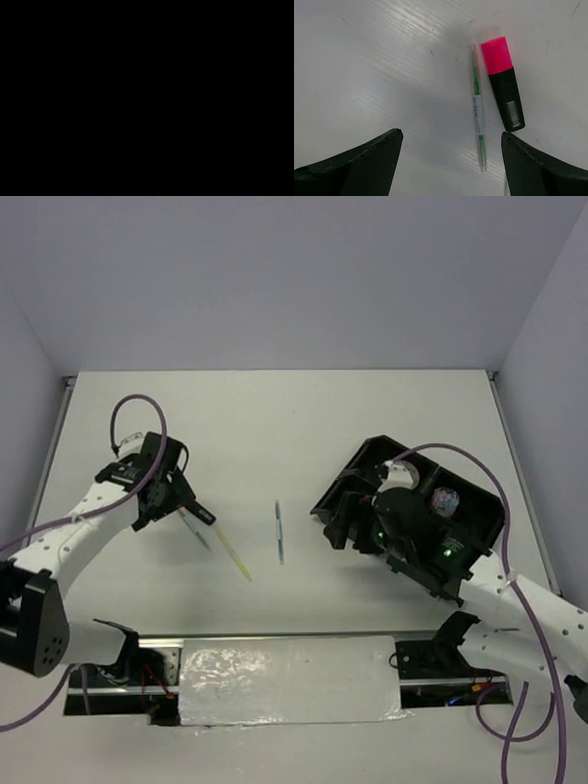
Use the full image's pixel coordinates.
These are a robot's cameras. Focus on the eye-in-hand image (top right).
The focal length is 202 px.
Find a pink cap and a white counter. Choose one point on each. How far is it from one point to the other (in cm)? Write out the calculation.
Pink cap: at (497, 55), depth: about 20.0 cm
White counter: at (371, 64), depth: about 20.8 cm
Gap in the image plane: about 12.9 cm
Depth gap = 20.8 - 20.0 = 0.8 cm
Total distance = sqrt(gap in the image plane^2 + depth gap^2) = sqrt(12.9^2 + 0.8^2) = 12.9 cm
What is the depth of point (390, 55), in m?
0.207
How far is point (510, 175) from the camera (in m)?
0.123
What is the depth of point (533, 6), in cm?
20.1
